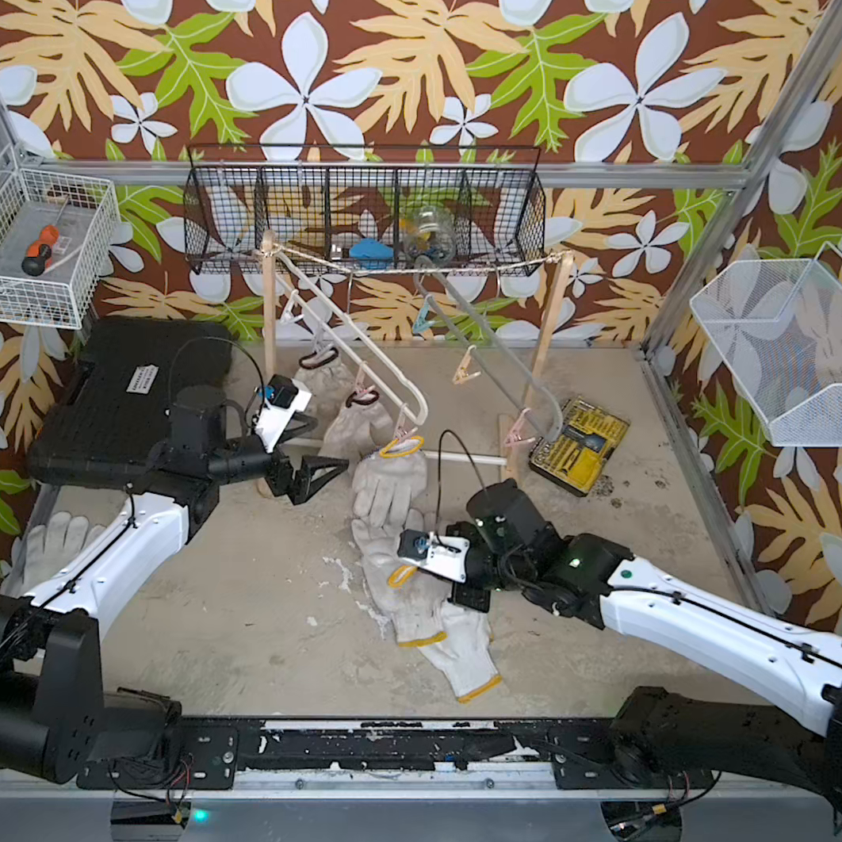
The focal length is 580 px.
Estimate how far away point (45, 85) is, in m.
0.865
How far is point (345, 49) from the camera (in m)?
0.823
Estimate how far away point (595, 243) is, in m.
1.083
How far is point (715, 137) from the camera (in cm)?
92.2
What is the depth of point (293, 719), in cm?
80.1
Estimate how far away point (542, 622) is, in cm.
87.4
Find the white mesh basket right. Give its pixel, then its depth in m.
(790, 333), 0.887 m
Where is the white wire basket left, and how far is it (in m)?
(33, 244), 0.817 m
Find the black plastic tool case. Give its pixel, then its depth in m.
(122, 394), 1.055 m
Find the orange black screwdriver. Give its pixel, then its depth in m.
(40, 254), 0.812 m
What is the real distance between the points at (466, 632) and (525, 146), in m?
0.758
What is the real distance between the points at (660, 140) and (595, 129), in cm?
11.4
